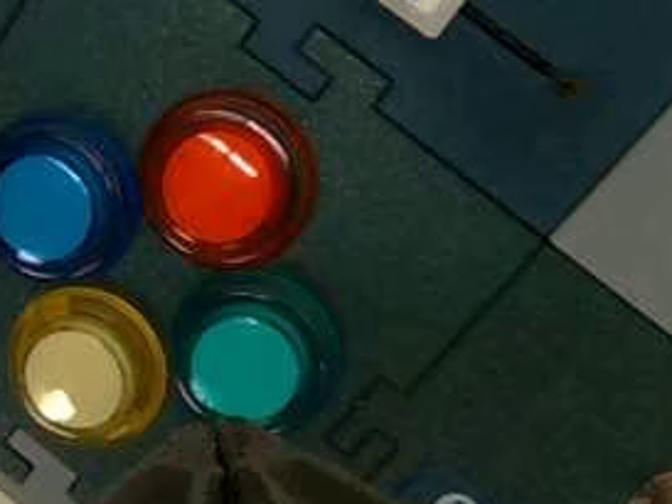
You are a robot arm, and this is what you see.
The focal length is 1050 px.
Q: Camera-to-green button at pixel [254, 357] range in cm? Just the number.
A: 18.9
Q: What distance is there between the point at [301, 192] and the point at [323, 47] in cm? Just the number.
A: 2.5
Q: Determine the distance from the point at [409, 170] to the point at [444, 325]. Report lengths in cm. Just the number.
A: 2.9
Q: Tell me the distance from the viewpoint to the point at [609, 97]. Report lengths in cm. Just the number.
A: 18.2
